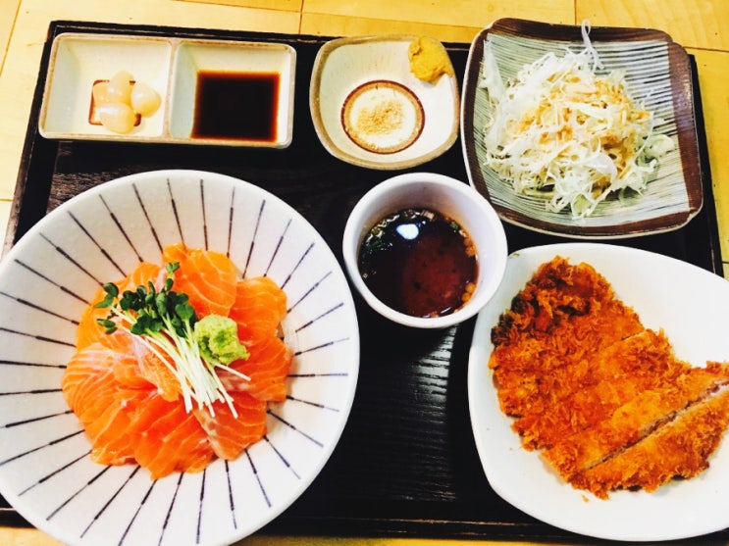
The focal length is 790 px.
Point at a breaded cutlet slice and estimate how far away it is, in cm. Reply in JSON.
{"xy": [598, 388], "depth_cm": 44.9}
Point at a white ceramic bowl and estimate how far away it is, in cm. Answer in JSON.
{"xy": [450, 208], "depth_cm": 45.9}
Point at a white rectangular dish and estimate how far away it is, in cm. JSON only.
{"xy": [174, 88], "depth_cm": 50.1}
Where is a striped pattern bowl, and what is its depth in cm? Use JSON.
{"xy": [644, 85], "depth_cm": 54.4}
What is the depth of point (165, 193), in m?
0.42
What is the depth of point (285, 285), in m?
0.43
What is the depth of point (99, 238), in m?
0.42
